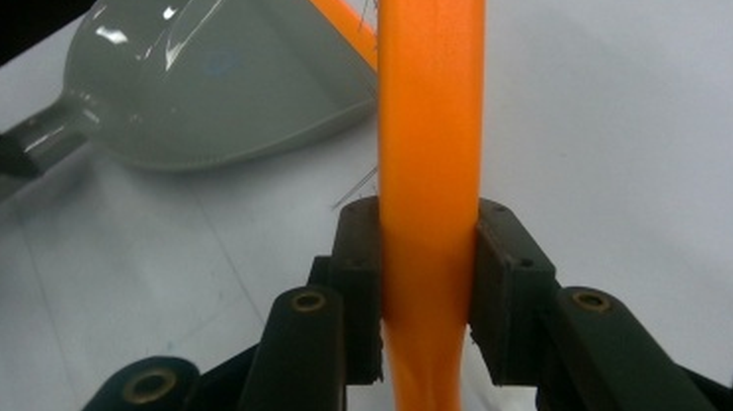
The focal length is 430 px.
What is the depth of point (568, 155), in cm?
18.4
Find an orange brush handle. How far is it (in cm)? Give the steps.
Pixel: (429, 0)
Opposite edges: (382, 209), (477, 209)
Apparent span = 477 − 382 = 95 px
Real span ≈ 2.0 cm
Depth = focal length × real span ÷ apparent span = 430 × 2.0 ÷ 95 = 9.1 cm
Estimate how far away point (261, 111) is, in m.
0.229
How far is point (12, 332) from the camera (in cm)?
21.5
